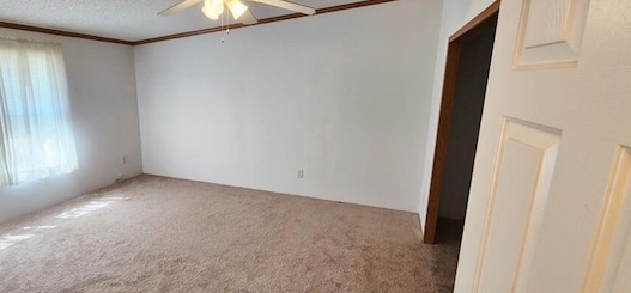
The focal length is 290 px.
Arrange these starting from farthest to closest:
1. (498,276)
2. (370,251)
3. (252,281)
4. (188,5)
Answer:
(370,251), (252,281), (188,5), (498,276)

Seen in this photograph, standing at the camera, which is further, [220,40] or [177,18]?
[220,40]

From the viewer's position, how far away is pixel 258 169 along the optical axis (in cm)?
395

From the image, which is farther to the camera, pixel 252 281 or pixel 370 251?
pixel 370 251

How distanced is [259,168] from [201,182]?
1.02 metres

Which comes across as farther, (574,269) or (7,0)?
(7,0)

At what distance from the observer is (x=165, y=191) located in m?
3.85

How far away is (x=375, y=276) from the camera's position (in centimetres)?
230

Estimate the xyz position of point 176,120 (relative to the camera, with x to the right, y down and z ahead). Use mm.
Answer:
(-2107, -400, 4199)

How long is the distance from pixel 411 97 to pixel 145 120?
3.90 metres

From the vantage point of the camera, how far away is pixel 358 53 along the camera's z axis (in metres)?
3.26

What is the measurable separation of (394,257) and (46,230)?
3.39m

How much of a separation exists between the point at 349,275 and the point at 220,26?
10.3 ft

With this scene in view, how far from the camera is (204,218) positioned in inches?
123

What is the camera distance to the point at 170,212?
10.6 feet

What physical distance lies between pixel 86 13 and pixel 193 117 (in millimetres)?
1792

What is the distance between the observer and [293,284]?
7.14 feet

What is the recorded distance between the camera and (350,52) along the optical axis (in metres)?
3.28

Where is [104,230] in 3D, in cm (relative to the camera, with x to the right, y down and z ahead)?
(-213, 84, 279)

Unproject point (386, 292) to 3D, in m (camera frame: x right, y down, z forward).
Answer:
(0.49, 1.05, 2.14)

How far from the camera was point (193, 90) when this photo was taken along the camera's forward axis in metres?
3.99

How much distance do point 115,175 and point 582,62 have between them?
5013mm

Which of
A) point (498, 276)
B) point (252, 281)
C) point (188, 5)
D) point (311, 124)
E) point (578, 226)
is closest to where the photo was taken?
point (578, 226)
